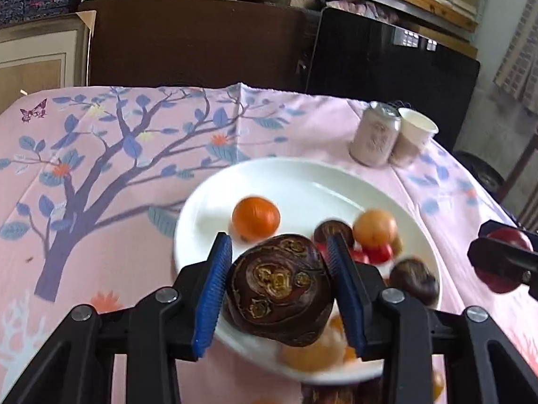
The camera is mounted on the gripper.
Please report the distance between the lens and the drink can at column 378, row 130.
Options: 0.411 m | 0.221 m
0.411 m
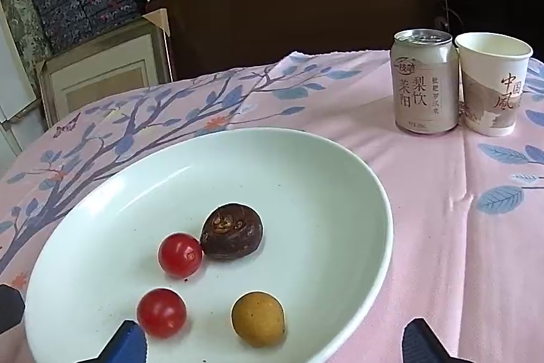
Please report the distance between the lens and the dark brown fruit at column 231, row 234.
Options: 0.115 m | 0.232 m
0.232 m
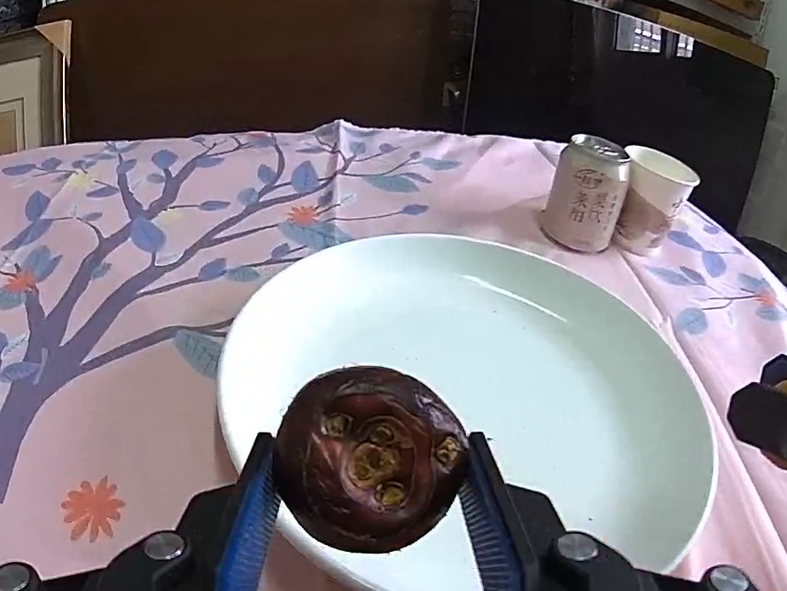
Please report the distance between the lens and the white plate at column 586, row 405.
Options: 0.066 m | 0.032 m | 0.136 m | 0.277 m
0.277 m
